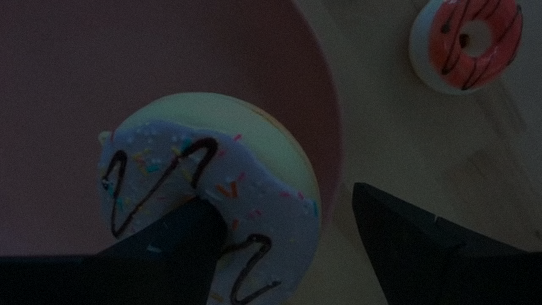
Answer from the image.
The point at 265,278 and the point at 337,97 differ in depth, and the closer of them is the point at 265,278.
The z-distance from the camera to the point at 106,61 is 14.0 cm.
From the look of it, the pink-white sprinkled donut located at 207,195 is 8.1 cm from the camera.
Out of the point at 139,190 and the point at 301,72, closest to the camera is the point at 139,190.
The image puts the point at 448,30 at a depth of 12.4 cm.
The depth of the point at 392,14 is 14.2 cm.
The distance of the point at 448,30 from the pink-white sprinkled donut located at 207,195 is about 12.9 cm.
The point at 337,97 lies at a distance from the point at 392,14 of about 5.1 cm.
